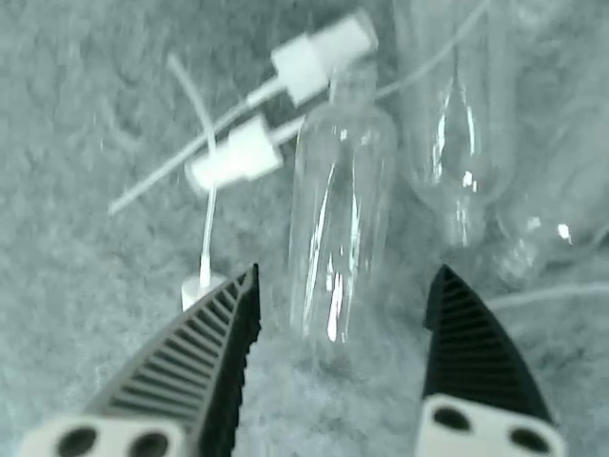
Is it the case that pixel [175, 217] is closer to the camera than pixel [439, 370]? Yes or no?
Answer:
no
depth from camera for pixel [537, 238]
Give it in centimetres. Number only.
Answer:
18.7
What's the spatial distance between pixel [235, 369] and pixel [249, 293]? Give it in centimetres. Number only.
Answer:
2.5
Pick the nearer of pixel [211, 415] and pixel [583, 289].
Answer:
pixel [211, 415]
Okay, pixel [249, 293] versus pixel [235, 369]: which one's closer to the camera?
Answer:
pixel [235, 369]
Estimate the true distance between pixel [211, 415] and pixel [175, 217]. Give it in centimetres. Number only.
Answer:
12.0
Please give distance of pixel [583, 289] from pixel [537, 238]. Give it in centimetres. Number only.
Answer:
3.7
